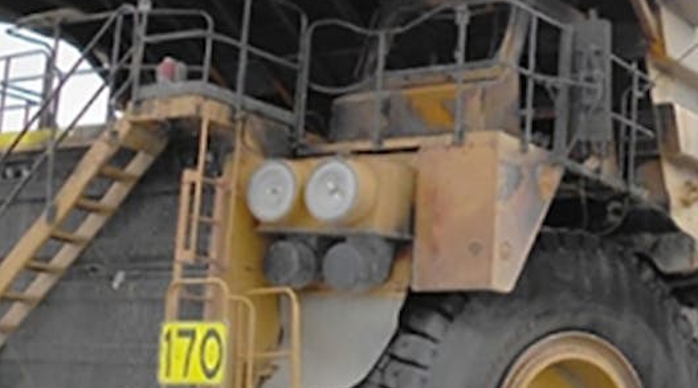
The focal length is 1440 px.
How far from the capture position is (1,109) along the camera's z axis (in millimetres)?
6753

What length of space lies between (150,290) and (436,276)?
1306 mm

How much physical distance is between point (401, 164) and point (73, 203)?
1.42m

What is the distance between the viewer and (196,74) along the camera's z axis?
25.4 feet

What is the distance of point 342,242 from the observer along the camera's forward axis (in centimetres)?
566

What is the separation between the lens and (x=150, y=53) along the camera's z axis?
7815 mm

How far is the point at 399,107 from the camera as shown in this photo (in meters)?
6.55

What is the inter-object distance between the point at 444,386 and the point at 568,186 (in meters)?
1.23

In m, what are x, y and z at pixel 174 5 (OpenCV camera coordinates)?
(-0.94, -1.01, 7.73)

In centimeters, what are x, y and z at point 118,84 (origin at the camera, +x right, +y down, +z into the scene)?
(-116, -56, 725)

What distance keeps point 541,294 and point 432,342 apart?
650 mm

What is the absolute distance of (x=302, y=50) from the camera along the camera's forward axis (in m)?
6.24

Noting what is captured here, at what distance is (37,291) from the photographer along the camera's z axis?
6.19m

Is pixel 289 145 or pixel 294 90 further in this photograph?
pixel 294 90

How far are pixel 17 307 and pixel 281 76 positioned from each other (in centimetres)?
210

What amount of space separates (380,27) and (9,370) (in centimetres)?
243

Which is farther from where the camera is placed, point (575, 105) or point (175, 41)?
point (175, 41)

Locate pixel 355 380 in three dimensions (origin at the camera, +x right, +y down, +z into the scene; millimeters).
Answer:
(25, 717, 5530)

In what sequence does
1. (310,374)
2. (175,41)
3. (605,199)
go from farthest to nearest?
1. (175,41)
2. (605,199)
3. (310,374)

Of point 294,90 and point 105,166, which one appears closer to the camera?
point 105,166

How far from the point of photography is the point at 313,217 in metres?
5.59

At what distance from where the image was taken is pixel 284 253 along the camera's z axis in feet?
18.7

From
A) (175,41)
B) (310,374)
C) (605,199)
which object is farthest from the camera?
(175,41)
